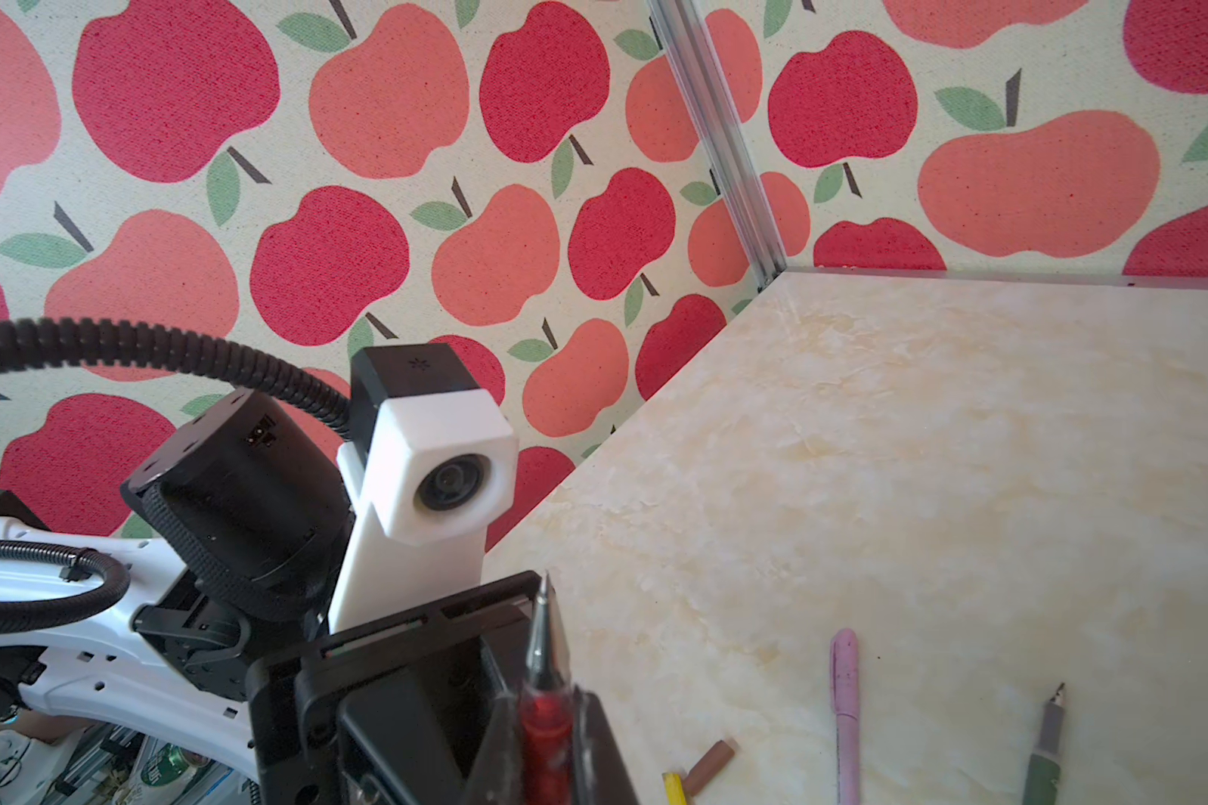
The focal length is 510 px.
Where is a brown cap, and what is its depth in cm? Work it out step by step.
Position in the image: (721, 750)
Edge pixels: (685, 792), (729, 744)
Size in pixels = √((729 − 685)² + (792 − 744)²) = 65 px
True size ≈ 4.4 cm
Depth = focal length × true size ÷ size in pixels = 510 × 4.4 ÷ 65 = 34.5 cm
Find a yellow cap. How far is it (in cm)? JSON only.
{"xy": [670, 779], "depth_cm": 36.5}
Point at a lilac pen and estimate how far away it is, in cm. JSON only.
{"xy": [842, 647], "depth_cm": 36.1}
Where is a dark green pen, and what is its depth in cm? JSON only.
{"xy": [1044, 772], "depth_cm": 26.7}
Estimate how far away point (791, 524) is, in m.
0.466
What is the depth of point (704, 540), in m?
0.509
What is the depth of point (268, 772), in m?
0.144
